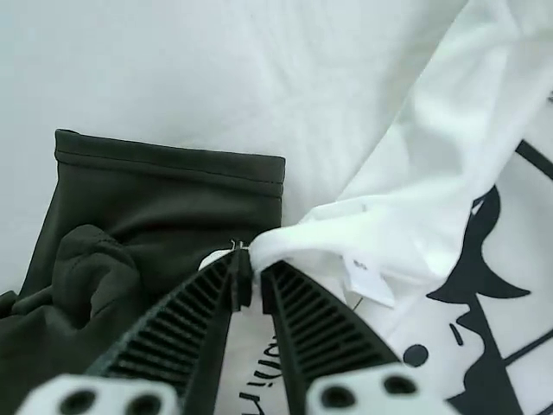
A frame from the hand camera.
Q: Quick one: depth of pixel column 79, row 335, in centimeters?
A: about 17.9 cm
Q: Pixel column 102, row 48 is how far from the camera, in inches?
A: about 9.5 in
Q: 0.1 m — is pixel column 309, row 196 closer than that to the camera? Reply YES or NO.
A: NO
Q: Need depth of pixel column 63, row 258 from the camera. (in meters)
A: about 0.209 m
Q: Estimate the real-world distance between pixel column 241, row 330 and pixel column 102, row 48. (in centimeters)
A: about 18.8 cm
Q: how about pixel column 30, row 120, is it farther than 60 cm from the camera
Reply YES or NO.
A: NO
